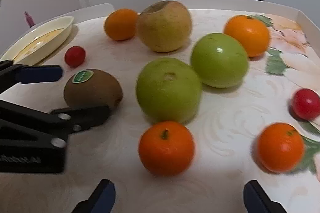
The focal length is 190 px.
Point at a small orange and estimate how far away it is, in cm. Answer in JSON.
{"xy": [166, 148], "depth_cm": 11.5}
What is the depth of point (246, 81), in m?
0.19
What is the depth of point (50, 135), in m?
0.08
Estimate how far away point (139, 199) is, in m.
0.12
